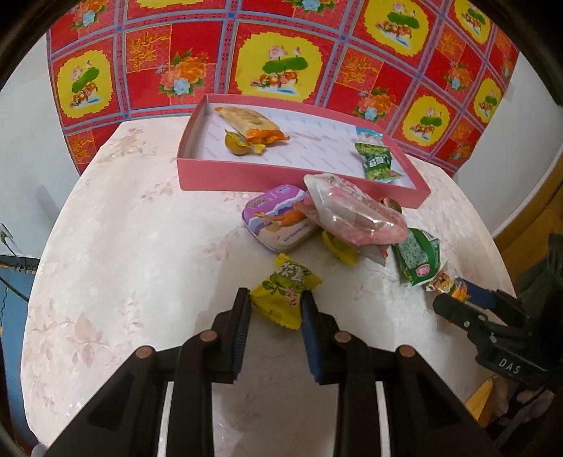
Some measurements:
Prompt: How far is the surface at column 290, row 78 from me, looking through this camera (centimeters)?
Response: 23.7 cm

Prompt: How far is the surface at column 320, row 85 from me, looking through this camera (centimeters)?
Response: 24.9 cm

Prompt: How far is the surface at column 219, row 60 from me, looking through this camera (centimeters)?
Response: 20.2 cm

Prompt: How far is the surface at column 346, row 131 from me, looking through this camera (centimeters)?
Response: 30.9 cm

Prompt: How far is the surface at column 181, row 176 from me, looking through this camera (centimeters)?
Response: 15.9 cm

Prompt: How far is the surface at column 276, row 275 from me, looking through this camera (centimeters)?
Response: 11.7 cm

